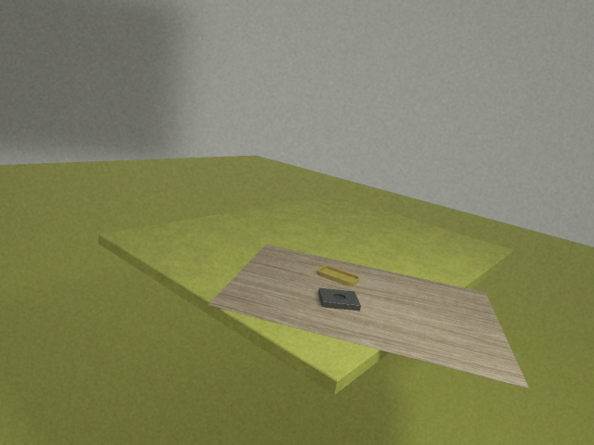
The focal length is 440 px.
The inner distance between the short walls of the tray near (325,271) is 93 mm.
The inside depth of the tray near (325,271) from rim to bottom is 8 mm.
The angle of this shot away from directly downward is 73 degrees.
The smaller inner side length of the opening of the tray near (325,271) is 49 mm.
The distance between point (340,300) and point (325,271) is 179 mm.
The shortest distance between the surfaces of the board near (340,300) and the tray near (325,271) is 52 mm.
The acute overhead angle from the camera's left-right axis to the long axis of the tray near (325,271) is 30 degrees.
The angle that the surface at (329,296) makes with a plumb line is 89 degrees.
